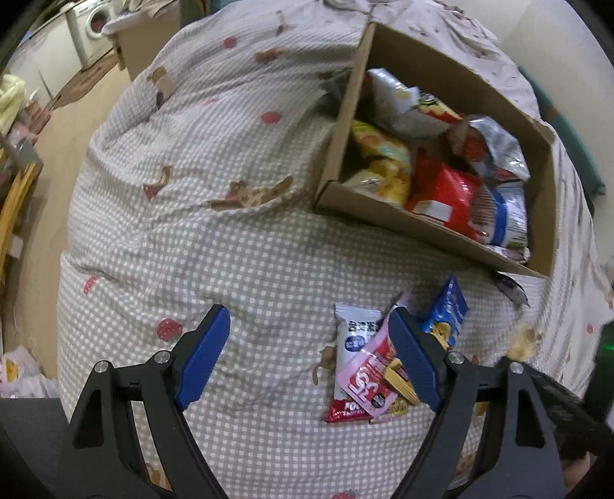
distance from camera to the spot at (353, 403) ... 15.3cm
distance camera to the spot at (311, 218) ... 21.0cm
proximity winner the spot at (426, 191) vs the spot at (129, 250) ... the spot at (129, 250)
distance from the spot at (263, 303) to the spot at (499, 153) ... 29.1cm
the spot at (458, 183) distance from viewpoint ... 18.7cm
